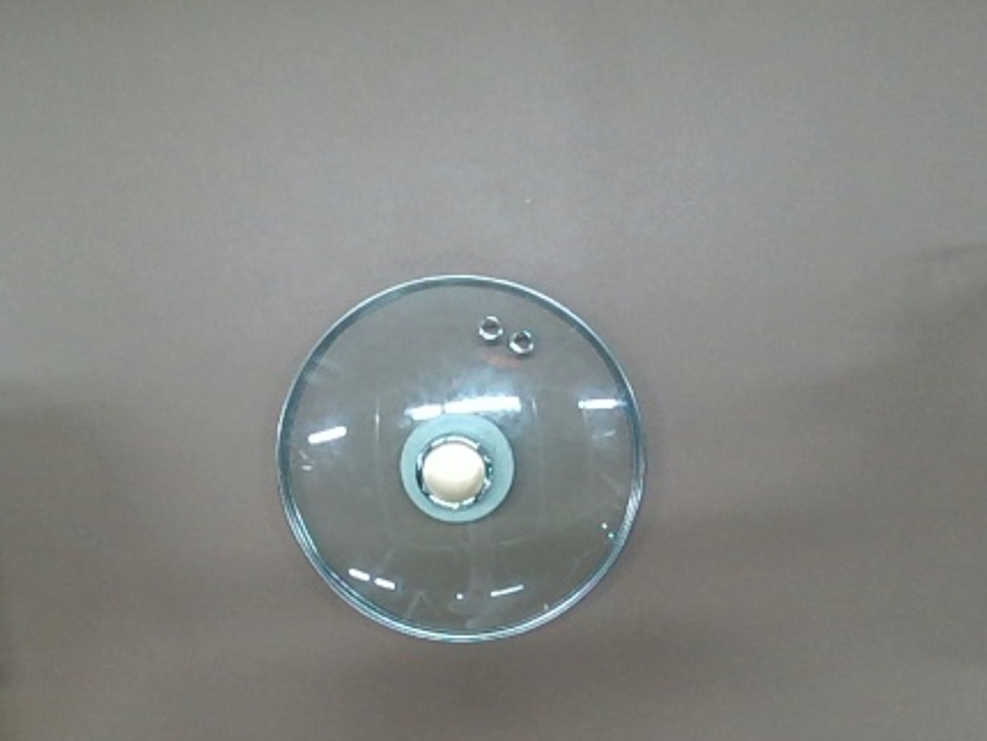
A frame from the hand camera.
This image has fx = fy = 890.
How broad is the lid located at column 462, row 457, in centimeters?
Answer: 23.7
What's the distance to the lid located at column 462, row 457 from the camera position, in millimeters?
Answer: 540
